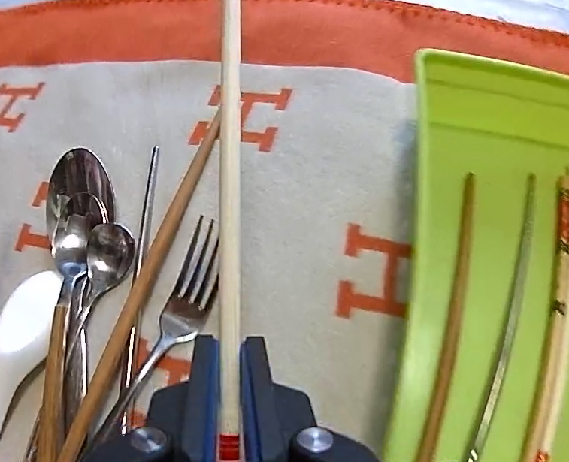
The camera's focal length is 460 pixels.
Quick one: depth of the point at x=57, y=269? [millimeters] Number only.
204
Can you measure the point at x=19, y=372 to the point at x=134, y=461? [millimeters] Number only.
138
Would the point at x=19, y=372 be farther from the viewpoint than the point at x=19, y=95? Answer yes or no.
no
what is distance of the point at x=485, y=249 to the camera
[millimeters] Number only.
193
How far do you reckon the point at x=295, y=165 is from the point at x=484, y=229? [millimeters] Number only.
95
